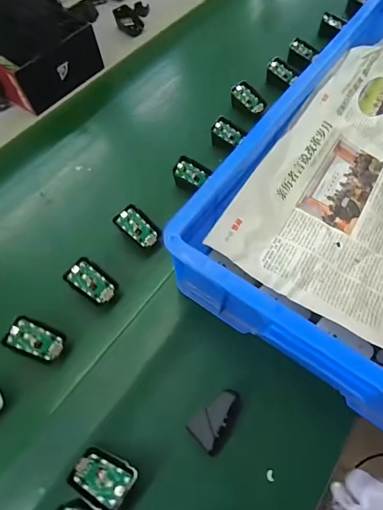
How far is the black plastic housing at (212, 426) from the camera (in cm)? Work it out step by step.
Endpoints: (191, 435), (238, 394)
Physical span ≈ 7.2 cm
Span in pixels = √((238 − 191)² + (435 − 394)²) = 62 px
Focal length ≈ 340 px
Distance from the camera = focal length × physical span ÷ span in pixels = 340 × 7.2 ÷ 62 = 39.5 cm
